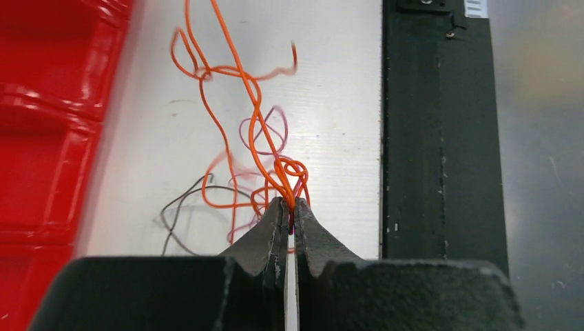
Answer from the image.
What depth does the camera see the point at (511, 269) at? Approximately 303 mm
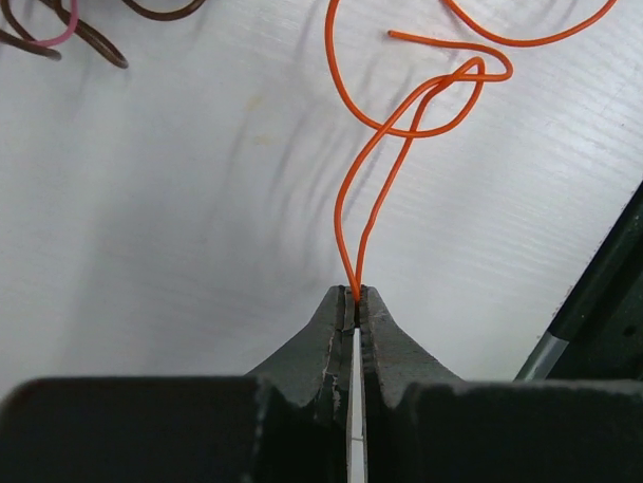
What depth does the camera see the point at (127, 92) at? Approximately 133 mm
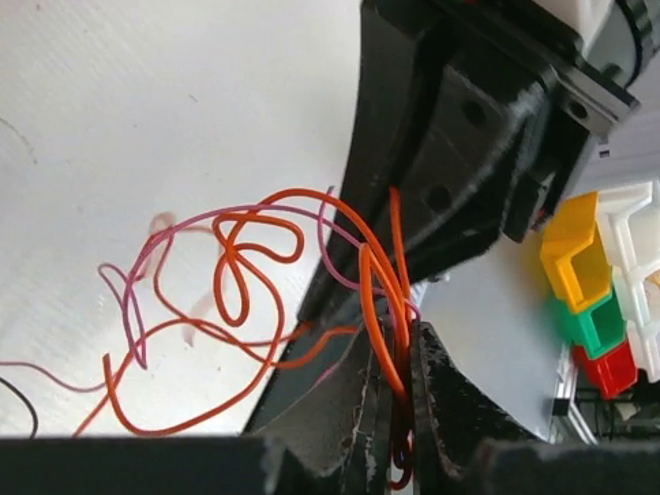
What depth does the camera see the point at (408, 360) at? Approximately 111 mm
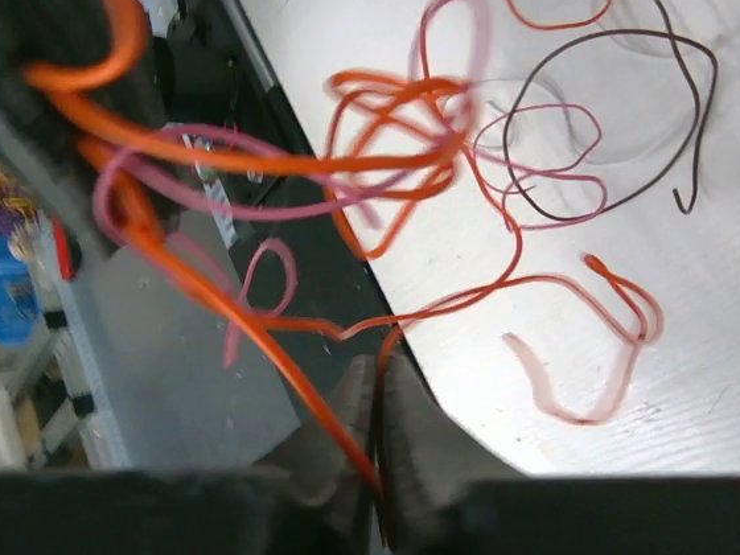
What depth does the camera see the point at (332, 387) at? Approximately 419 mm
